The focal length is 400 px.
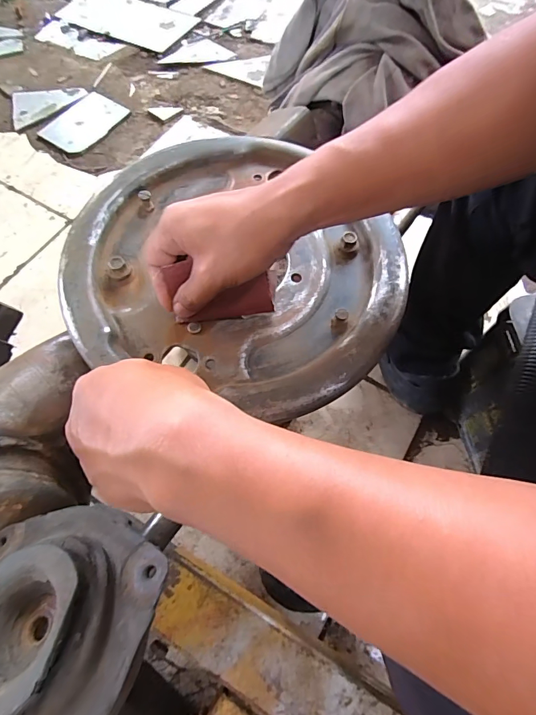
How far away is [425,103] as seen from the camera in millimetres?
248

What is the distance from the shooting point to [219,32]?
1092 mm

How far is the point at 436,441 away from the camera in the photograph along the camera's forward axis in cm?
65.3

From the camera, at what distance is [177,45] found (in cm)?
106.4

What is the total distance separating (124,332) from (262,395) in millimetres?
130

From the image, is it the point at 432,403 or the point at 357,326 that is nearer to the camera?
the point at 357,326

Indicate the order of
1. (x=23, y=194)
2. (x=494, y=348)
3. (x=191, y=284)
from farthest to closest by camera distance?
(x=23, y=194) > (x=494, y=348) > (x=191, y=284)

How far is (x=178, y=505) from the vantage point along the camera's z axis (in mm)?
159

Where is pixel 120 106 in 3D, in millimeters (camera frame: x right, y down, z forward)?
(-355, -602, 964)

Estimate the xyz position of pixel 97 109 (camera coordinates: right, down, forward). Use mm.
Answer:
(-406, -590, 958)

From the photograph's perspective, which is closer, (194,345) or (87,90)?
(194,345)

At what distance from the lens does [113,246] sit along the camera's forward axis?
36.9 centimetres

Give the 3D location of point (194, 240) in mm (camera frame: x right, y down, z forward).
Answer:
(-51, -81, 278)

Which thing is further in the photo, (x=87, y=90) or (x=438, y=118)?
(x=87, y=90)

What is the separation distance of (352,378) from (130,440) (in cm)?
19.1

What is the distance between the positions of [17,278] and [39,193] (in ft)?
0.706

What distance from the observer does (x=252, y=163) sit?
41.3 cm

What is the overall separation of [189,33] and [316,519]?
1.348 metres

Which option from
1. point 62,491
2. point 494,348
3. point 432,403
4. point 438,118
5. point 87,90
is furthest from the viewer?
point 87,90

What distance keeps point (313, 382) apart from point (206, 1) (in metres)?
1.344

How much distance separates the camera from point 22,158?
2.917 ft

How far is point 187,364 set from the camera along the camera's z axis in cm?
32.7

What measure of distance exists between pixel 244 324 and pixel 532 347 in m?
0.361
